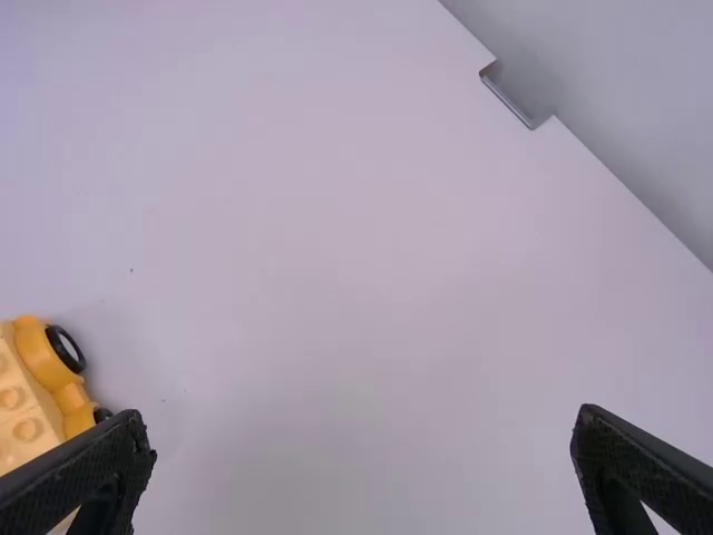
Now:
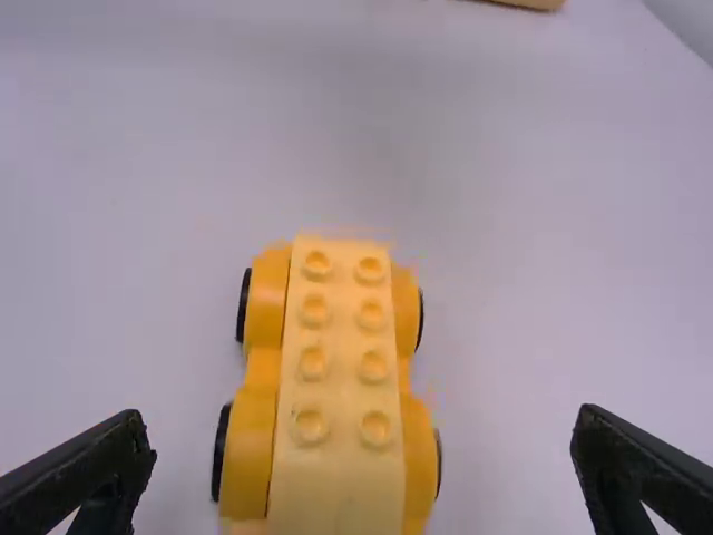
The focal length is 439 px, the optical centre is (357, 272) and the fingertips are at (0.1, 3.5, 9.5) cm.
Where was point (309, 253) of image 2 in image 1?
out of view
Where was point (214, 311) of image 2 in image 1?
out of view
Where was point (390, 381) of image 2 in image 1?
[43, 428]
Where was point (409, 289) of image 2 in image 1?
[34, 336]
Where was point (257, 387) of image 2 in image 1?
out of view
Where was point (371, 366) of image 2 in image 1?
[26, 427]
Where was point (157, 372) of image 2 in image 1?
out of view
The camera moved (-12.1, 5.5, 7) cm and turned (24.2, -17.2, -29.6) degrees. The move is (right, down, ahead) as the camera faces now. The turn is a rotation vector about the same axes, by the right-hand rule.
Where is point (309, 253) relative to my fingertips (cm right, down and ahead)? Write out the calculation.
Match in image 1: out of view, so can't triangulate
Estimated depth ≈ 13.5 cm
Right of the camera = (x − centre x) × depth ÷ focal length = (309 − 357) × 13.5 ÷ 439 = -1.5 cm
Down from the camera = (y − centre y) × depth ÷ focal length = (253 − 272) × 13.5 ÷ 439 = -0.6 cm
From the fingertips = (right, down, depth) − fingertips = (-1.5, -0.6, 13.5) − (0.1, 3.5, 9.5) = (-1.6, -4.1, 4.0) cm
If I closed now, would that point be between the fingertips? no
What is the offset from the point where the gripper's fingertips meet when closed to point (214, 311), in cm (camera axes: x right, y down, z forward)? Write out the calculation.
Match in image 1: out of view, so can't triangulate
Estimated depth ≈ 16.2 cm
Right of the camera = (x − centre x) × depth ÷ focal length = (214 − 357) × 16.2 ÷ 439 = -5.3 cm
Down from the camera = (y − centre y) × depth ÷ focal length = (311 − 272) × 16.2 ÷ 439 = 1.4 cm
From the fingertips = (right, down, depth) − fingertips = (-5.3, 1.4, 16.2) − (0.1, 3.5, 9.5) = (-5.4, -2.1, 6.7) cm
If I closed now, would that point be between the fingertips? no
